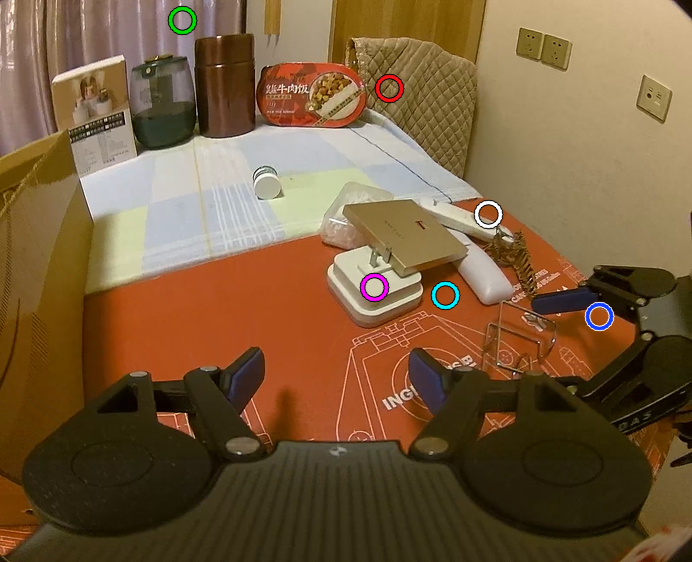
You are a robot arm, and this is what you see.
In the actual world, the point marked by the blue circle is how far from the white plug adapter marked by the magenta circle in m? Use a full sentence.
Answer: distance from the point marked by the blue circle to the white plug adapter marked by the magenta circle is roughly 0.260 m
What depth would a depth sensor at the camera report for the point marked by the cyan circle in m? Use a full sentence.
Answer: The range from the camera to the point marked by the cyan circle is 0.272 m.
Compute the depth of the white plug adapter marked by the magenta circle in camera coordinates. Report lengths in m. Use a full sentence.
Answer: Looking through the camera, the white plug adapter marked by the magenta circle is about 0.235 m away.
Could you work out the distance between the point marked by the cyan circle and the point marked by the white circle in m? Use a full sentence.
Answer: Going straight from the point marked by the cyan circle to the point marked by the white circle covers 0.189 m.
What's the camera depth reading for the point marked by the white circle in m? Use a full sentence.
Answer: The distance from the camera to the point marked by the white circle is 0.393 m.
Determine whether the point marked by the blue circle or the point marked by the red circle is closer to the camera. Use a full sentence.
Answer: When the point marked by the blue circle and the point marked by the red circle are compared by distance to the camera, the closer is the point marked by the blue circle.
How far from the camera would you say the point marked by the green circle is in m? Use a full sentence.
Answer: The point marked by the green circle appears at a camera distance of 0.885 m.
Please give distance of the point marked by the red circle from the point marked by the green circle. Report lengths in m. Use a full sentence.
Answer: Going straight from the point marked by the red circle to the point marked by the green circle covers 0.981 m.
